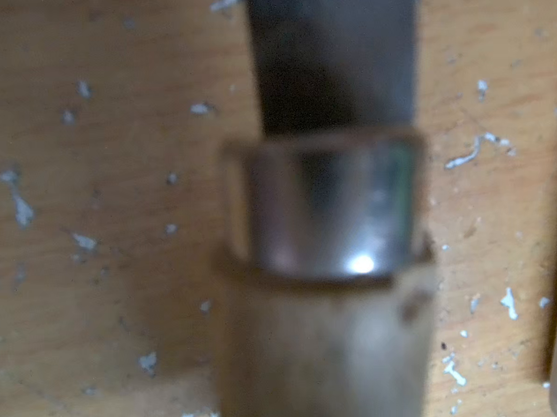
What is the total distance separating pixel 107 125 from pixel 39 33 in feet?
0.06

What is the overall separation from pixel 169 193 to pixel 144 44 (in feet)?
0.10

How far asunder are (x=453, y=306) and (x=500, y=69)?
63 millimetres

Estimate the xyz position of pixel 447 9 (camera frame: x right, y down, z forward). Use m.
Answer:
(0.038, -0.042, 0.070)

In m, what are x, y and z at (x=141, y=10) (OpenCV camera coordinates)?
(-0.026, -0.036, 0.068)

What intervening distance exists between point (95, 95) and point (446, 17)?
7.8cm

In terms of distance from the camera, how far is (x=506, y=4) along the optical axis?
7.0cm

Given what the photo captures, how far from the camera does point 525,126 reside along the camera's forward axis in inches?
3.07

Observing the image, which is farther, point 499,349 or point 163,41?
point 499,349

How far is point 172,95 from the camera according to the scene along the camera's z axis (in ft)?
0.24

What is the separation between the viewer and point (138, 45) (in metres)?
0.07

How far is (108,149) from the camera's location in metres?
0.07

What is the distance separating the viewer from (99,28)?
0.223 ft

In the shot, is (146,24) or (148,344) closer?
(146,24)

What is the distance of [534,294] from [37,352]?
0.15 meters

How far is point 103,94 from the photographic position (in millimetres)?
71

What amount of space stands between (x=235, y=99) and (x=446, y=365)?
0.10 m

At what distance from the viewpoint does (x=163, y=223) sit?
0.08m

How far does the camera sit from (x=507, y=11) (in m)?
0.07

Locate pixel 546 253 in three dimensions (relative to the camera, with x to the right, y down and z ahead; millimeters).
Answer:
(84, 13, 89)

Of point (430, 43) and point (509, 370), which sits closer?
point (430, 43)
